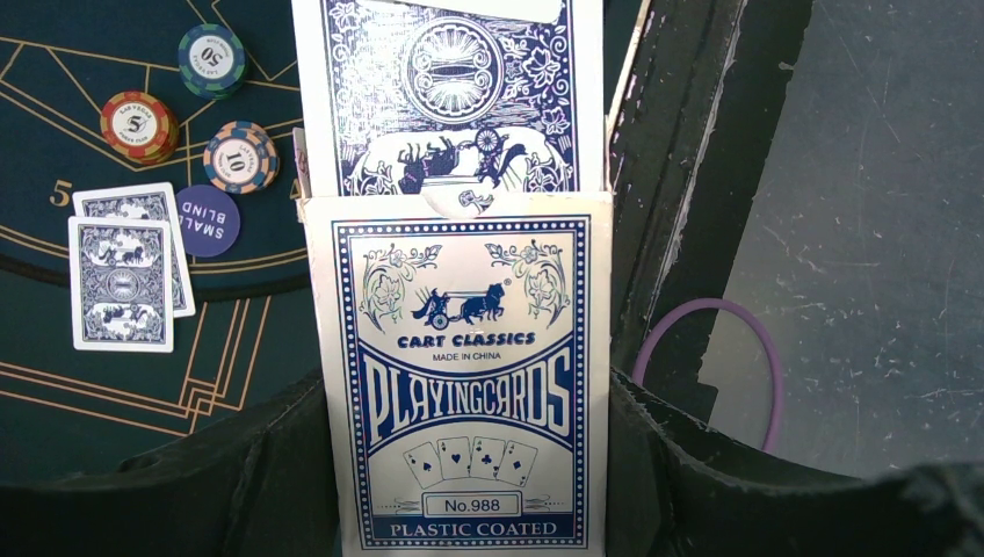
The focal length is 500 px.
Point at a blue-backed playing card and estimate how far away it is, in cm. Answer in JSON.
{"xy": [117, 248], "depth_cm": 32.3}
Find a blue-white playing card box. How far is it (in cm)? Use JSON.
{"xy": [456, 203], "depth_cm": 10.5}
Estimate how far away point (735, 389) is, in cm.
36.7
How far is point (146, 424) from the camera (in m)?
0.338
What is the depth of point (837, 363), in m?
0.372
